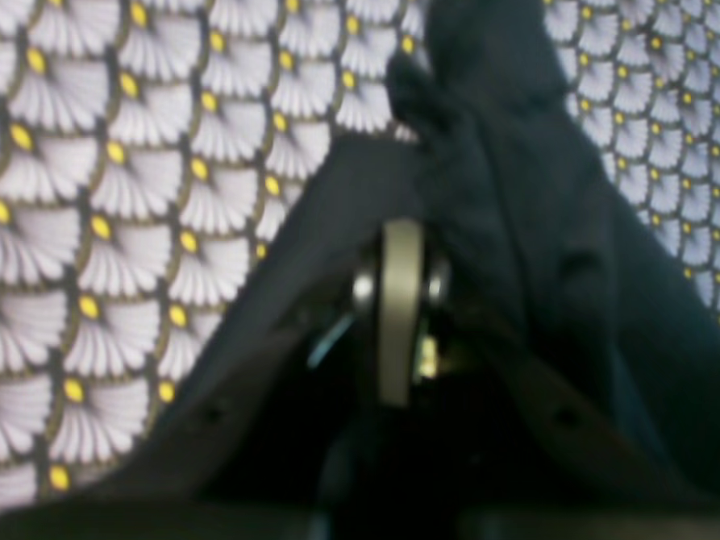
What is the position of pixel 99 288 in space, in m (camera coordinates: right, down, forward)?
(-0.087, 0.006, 0.152)

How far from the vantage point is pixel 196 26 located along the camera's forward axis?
17.3cm

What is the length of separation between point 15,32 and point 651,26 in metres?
0.319

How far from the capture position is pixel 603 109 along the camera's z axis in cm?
23.6

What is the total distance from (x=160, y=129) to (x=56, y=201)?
0.138 ft

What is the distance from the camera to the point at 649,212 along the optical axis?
0.779ft

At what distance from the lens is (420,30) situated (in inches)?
7.60

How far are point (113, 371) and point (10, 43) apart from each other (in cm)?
11.4

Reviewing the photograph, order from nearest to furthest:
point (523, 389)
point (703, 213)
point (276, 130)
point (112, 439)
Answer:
1. point (523, 389)
2. point (112, 439)
3. point (276, 130)
4. point (703, 213)

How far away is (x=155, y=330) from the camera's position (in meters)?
0.156

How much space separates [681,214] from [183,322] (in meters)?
0.272

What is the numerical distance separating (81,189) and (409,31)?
145 mm

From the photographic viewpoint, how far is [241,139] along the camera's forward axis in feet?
0.566

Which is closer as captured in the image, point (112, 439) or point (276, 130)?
point (112, 439)

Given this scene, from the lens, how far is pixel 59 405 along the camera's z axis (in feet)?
0.474

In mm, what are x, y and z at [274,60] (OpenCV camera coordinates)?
(-34, -85, 181)

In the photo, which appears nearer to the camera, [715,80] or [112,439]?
[112,439]

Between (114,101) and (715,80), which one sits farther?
(715,80)

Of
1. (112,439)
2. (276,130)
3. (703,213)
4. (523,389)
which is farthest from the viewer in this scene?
(703,213)

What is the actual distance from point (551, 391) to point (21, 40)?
0.193 m

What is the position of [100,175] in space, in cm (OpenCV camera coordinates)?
(-8.8, -3.2, 15.6)

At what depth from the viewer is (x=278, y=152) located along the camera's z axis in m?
0.177

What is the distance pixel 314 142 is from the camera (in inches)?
7.09
